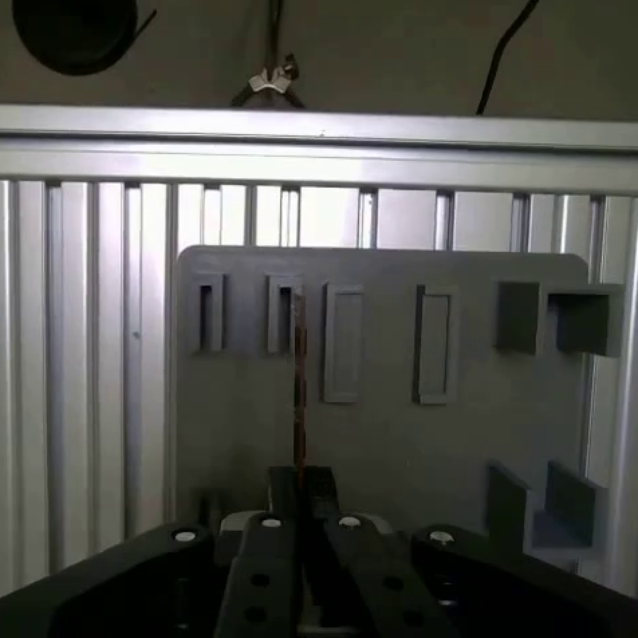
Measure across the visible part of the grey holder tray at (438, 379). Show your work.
Physical size ~ 20.9 cm
Opposite edges: (173, 366), (580, 406)
Size in the image = sqrt((580 - 173)**2 + (406 - 366)**2) = 409 px
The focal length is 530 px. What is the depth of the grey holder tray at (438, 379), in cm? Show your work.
Distance = focal length * physical size / size in the image = 530 * 20.9 / 409 = 27.1 cm
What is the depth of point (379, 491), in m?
0.27
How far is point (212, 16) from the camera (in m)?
1.04
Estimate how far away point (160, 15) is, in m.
1.04
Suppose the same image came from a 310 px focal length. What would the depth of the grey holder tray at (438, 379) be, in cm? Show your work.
Distance = focal length * physical size / size in the image = 310 * 20.9 / 409 = 15.8 cm
